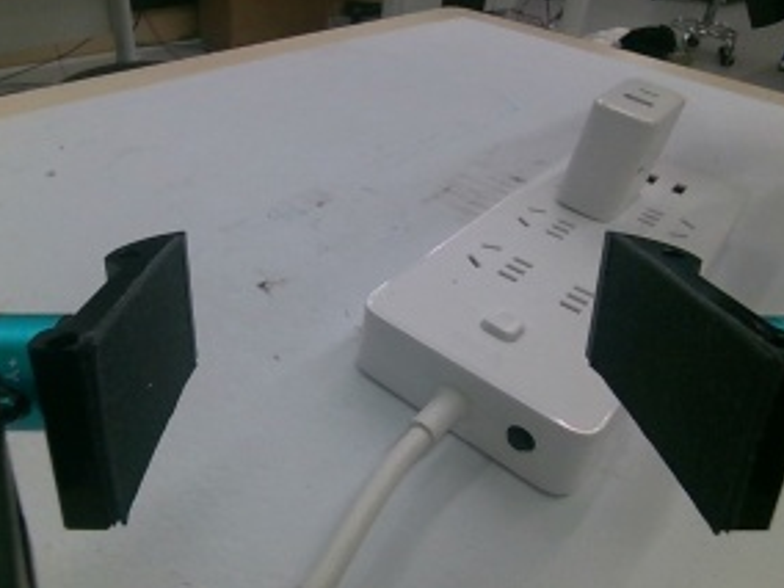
How much is the width of the charger?
Answer:
3.1 cm
The charger — real length?
Answer:
6.3 cm
camera to the charger distance pls
Answer:
24.9 cm
